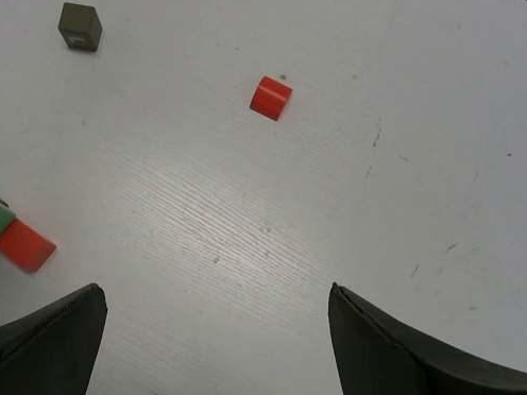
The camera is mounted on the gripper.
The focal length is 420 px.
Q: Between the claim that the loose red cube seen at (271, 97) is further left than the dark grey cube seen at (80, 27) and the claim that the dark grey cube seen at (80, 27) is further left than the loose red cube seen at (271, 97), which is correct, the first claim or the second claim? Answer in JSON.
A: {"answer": "the second claim"}
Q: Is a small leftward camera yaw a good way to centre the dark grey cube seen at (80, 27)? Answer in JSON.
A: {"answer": "yes"}
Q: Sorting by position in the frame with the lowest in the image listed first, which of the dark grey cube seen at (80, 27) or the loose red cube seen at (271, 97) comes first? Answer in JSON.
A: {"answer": "the loose red cube"}
